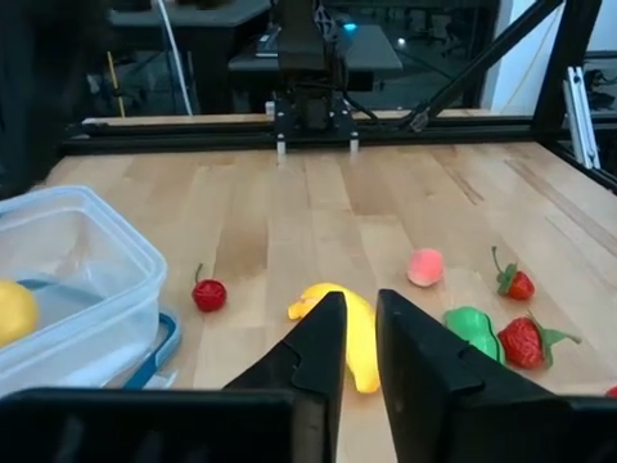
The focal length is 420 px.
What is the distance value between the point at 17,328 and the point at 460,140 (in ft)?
1.950

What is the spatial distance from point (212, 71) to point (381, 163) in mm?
492

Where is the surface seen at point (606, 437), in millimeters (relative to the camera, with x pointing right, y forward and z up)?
(26, 35, -18)

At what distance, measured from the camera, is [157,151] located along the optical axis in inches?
23.96

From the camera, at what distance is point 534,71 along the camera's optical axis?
8.681 feet

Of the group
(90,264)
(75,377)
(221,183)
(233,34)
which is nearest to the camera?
(75,377)

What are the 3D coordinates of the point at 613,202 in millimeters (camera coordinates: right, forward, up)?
(362, 478, 34)

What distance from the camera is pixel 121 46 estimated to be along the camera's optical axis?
2.817 feet

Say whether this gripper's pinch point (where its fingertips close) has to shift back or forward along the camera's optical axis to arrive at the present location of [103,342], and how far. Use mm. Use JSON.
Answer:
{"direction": "forward", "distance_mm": 108}

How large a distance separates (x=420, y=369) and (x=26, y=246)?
1.148 feet

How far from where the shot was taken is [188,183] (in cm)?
52.3

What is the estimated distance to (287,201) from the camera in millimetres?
483

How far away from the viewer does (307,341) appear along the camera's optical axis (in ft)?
0.244

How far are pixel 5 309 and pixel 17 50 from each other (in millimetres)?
170

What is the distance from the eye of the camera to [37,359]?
0.184m

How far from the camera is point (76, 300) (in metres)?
0.327

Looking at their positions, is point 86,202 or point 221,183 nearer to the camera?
point 86,202

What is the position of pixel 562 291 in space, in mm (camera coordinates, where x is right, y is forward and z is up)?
(215, 342, -51)

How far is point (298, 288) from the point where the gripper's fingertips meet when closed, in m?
0.243

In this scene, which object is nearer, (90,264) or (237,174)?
(90,264)

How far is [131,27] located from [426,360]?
0.949 metres

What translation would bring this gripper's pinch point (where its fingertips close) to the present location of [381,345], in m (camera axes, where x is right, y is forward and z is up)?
(0.002, -0.017, -0.005)

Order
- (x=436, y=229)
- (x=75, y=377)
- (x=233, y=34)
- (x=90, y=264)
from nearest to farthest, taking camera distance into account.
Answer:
(x=75, y=377) < (x=90, y=264) < (x=436, y=229) < (x=233, y=34)

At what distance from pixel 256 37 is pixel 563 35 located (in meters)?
0.641

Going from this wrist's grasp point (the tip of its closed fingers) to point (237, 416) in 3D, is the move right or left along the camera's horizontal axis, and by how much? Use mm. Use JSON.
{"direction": "left", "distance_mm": 20}

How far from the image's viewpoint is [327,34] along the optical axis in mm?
542

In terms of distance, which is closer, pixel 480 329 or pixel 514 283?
pixel 480 329
